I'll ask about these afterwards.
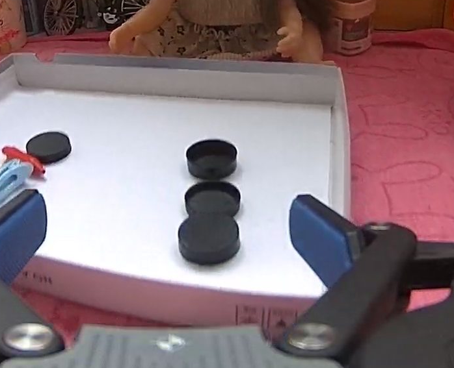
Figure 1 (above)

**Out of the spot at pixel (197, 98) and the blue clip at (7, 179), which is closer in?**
The blue clip at (7, 179)

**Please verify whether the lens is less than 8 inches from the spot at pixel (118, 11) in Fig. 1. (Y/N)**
N

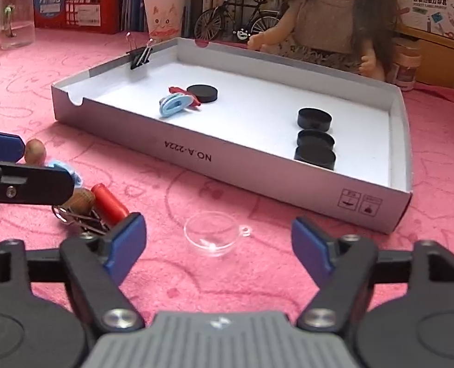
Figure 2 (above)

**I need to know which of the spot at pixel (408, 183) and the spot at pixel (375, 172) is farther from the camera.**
The spot at pixel (375, 172)

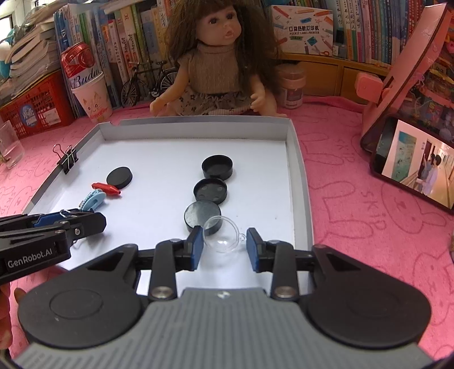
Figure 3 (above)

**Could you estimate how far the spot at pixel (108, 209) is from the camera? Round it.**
About 8 inches

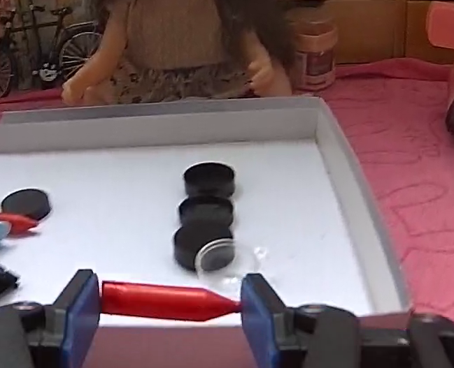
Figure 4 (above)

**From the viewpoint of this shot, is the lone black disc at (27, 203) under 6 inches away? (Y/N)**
N

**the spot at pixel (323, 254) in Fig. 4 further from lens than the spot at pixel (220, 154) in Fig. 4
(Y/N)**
N

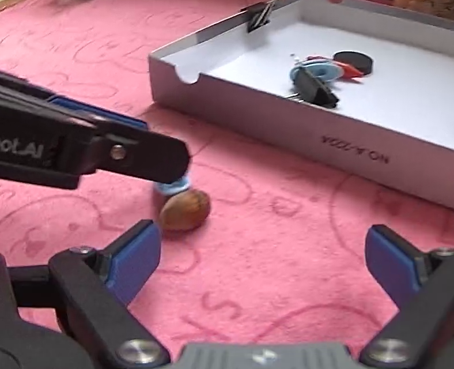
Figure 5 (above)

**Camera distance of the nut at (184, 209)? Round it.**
About 7 inches

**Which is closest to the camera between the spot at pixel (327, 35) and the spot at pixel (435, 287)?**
The spot at pixel (435, 287)

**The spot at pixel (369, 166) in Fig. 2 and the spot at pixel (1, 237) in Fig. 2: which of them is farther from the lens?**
The spot at pixel (369, 166) in Fig. 2

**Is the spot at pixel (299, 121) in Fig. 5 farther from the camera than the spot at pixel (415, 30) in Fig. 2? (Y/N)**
N

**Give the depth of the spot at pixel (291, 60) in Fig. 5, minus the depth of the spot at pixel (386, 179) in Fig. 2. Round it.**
3 inches

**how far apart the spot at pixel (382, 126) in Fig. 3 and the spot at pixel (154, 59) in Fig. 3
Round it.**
About 17 inches

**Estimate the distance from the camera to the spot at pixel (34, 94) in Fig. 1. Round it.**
About 16 inches

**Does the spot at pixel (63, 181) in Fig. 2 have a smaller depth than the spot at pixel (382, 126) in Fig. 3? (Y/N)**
Y

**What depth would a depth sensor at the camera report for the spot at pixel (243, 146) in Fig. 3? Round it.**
About 11 inches

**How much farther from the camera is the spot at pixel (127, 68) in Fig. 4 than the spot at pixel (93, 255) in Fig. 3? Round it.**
12 inches

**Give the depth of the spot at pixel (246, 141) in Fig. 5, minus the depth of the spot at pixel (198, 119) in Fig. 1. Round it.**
-5 inches

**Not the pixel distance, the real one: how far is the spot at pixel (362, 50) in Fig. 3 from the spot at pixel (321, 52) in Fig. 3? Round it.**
About 4 inches

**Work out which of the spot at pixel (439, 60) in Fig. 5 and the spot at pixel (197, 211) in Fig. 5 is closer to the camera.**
The spot at pixel (197, 211) in Fig. 5

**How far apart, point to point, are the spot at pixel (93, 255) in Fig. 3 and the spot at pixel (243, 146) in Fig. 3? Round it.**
About 9 inches

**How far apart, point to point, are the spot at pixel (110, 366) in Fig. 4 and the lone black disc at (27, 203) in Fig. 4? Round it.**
About 6 inches

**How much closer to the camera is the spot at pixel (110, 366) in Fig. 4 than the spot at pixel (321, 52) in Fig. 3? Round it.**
5 inches

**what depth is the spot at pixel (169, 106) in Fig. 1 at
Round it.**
About 16 inches

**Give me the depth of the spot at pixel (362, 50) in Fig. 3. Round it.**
About 12 inches

